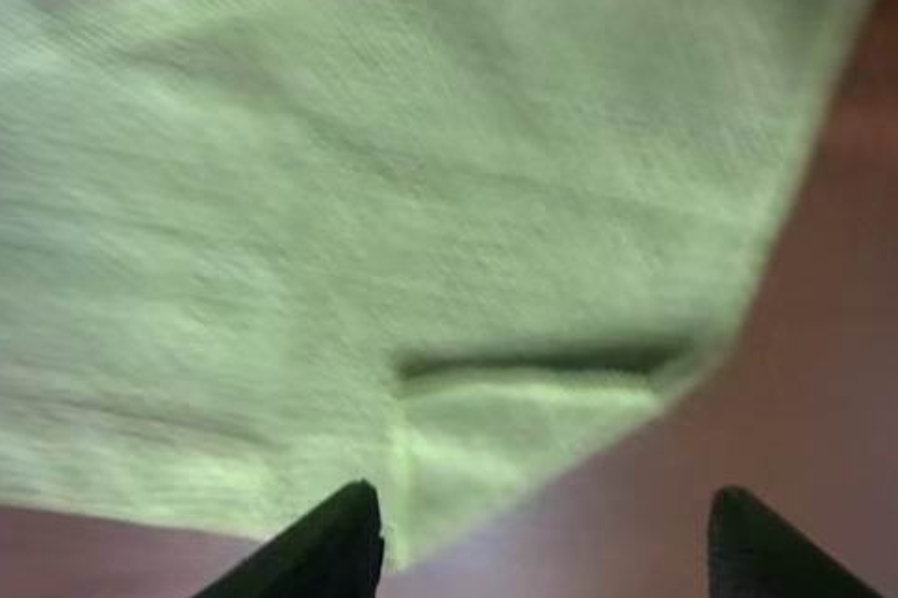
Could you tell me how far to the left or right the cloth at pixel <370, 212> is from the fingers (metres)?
left 0.055 metres
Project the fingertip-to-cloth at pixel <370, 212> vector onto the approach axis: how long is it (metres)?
~0.117 metres
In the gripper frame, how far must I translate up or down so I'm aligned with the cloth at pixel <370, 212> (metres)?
up 0.020 metres
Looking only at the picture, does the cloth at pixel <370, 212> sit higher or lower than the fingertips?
higher
